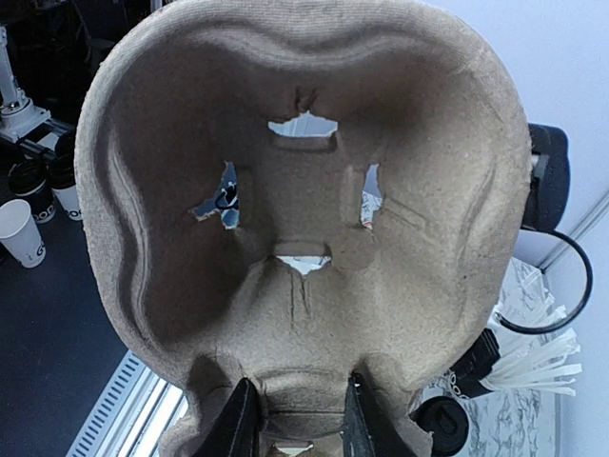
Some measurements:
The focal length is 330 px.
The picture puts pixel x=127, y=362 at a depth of 42.9 centimetres.
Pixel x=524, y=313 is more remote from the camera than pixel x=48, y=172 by 14.7 centimetres.
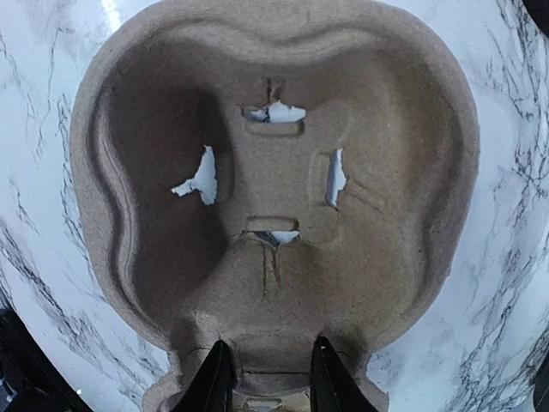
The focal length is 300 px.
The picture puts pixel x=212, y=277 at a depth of 10.0 centimetres.
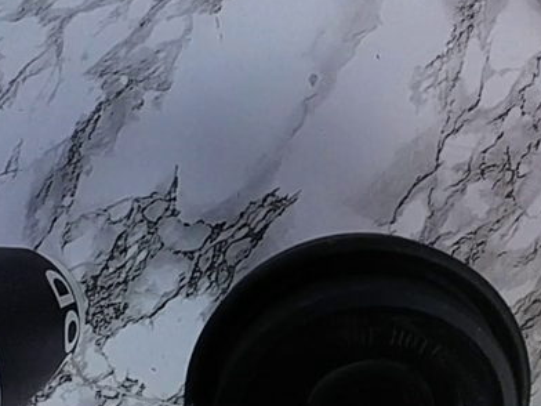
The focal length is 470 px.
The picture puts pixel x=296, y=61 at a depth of 21.6 centimetres.
